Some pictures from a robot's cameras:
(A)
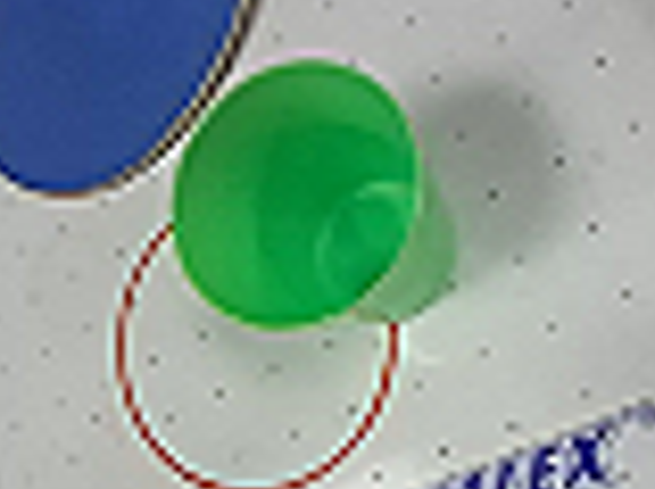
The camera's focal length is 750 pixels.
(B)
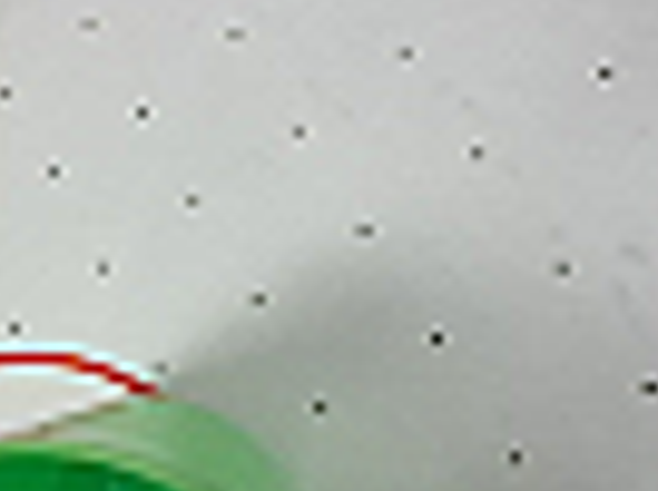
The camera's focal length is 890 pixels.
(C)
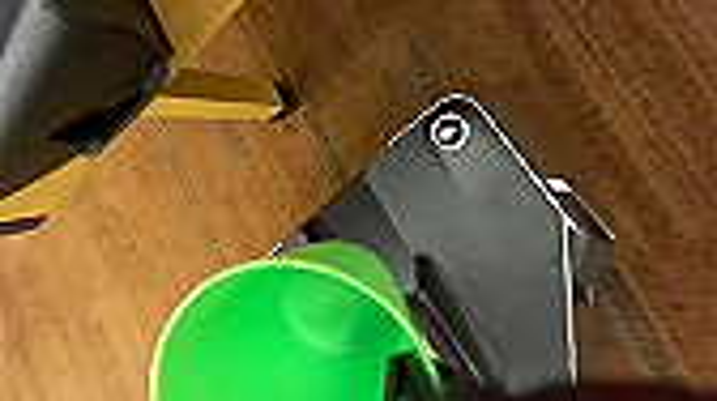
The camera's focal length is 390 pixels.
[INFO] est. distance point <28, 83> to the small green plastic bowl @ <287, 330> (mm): 188
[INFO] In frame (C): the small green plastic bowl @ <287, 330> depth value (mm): 181
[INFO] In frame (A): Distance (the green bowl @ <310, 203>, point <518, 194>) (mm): 63
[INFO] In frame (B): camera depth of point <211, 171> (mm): 162
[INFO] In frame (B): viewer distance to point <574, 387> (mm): 142
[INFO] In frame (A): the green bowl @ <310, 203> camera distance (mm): 235
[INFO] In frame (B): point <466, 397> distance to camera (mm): 145
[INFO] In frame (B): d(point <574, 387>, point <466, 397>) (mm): 16
